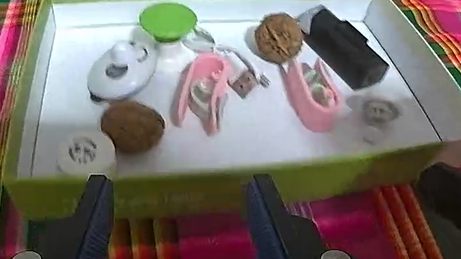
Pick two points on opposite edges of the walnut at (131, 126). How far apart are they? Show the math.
True size ≈ 2.9 cm
Opposite edges: (108, 107), (154, 146)
Size in pixels = √((154 - 108)² + (146 - 107)²) = 60 px
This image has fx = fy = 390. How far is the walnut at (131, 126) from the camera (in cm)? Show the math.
Distance = focal length × true size / size in pixels = 390 × 2.9 / 60 = 18.9 cm
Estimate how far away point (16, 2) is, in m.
0.288
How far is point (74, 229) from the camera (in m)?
0.088
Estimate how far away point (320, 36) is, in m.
0.248
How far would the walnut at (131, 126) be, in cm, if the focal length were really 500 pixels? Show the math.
Distance = focal length × true size / size in pixels = 500 × 2.9 / 60 = 24.2 cm
